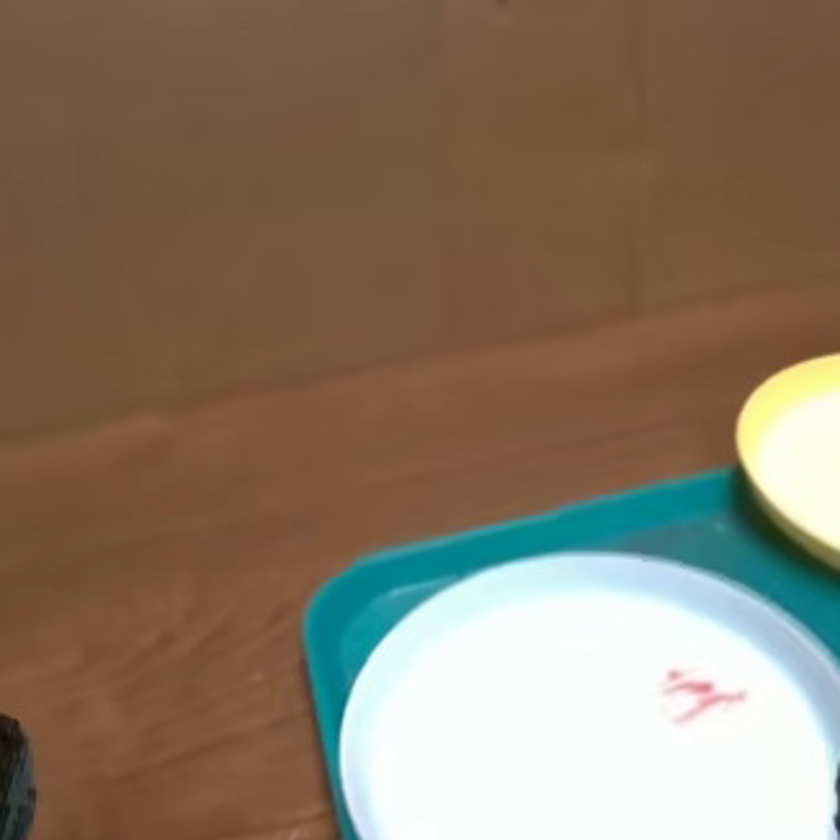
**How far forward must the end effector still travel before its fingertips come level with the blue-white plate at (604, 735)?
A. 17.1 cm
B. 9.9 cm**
A

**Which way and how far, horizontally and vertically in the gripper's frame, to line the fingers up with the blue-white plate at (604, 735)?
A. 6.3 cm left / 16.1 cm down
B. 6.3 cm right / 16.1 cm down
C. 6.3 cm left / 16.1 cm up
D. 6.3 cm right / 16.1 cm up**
B

